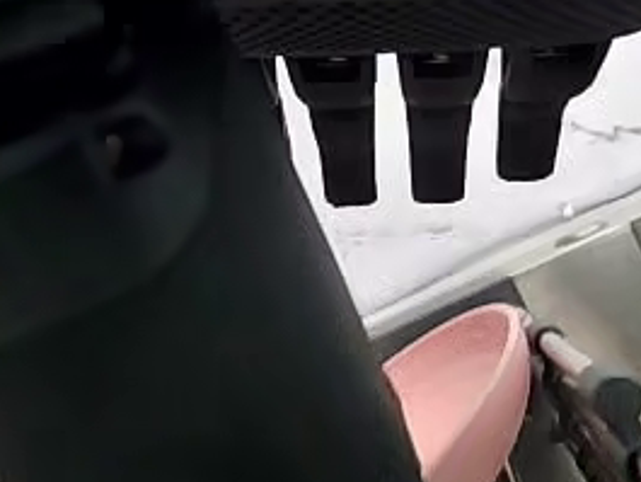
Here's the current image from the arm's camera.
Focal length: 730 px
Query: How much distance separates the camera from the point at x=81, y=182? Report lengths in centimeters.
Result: Roughly 5 cm.
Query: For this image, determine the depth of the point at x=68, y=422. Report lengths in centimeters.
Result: 6 cm or so.
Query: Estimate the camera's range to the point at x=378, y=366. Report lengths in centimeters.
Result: Somewhere near 7 cm.
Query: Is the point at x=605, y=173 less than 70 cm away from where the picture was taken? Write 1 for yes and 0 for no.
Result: 1
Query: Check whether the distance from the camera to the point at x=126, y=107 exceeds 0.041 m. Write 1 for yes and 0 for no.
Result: 1
